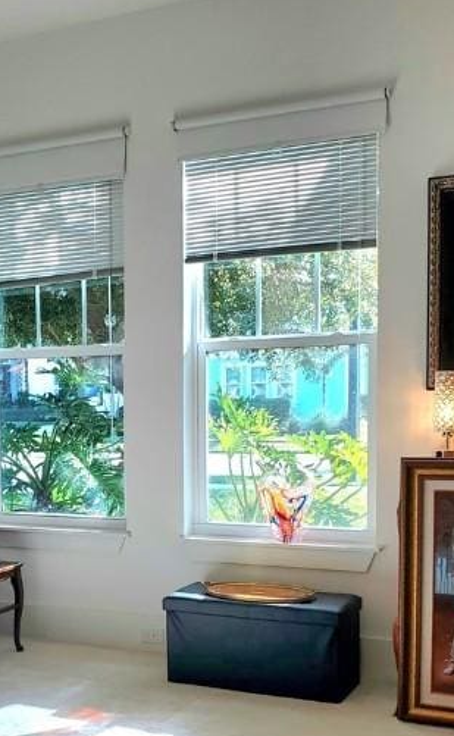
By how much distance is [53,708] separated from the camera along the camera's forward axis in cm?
321

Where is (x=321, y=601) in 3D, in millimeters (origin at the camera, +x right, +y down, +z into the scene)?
(383, 952, 3391)

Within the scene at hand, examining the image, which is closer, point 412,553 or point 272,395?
point 412,553

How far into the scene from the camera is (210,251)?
3865 millimetres

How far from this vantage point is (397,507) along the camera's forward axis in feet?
11.3

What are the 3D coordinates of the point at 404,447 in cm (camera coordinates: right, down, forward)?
(74, 33, 350)

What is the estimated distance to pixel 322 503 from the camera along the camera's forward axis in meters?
3.75

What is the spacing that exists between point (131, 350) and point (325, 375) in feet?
3.14

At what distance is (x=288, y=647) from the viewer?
3.30m

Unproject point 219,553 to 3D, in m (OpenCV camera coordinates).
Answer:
(-0.03, 0.86, 3.84)

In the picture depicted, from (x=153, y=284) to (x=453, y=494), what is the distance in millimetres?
1701

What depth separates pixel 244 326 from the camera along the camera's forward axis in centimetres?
387

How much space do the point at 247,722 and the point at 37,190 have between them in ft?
8.88

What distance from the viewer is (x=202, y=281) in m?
3.95

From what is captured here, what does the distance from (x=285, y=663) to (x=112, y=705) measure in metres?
0.70

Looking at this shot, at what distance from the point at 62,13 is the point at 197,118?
837 millimetres

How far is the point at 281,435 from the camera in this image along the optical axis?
382 centimetres

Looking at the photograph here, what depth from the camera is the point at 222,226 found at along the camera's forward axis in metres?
3.84

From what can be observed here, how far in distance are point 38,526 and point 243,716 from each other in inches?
64.3

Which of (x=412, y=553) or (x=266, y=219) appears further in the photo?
(x=266, y=219)
